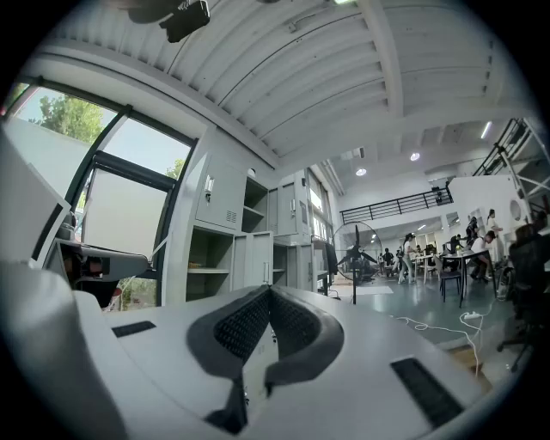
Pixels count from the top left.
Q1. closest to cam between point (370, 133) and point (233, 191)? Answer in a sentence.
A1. In the comparison between point (370, 133) and point (233, 191), the closer to the camera is point (233, 191).

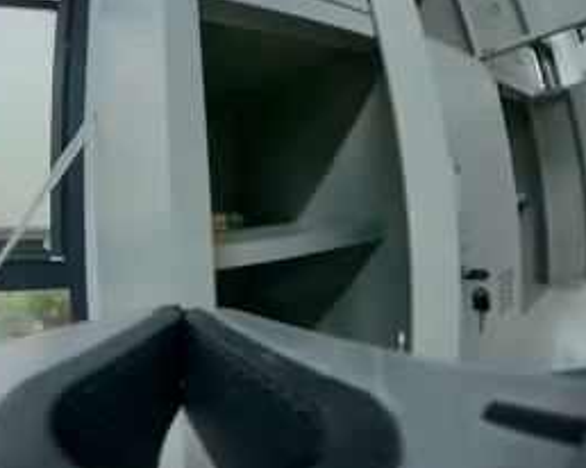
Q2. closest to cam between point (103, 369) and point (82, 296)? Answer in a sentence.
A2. In the comparison between point (103, 369) and point (82, 296), the closer to the camera is point (103, 369).

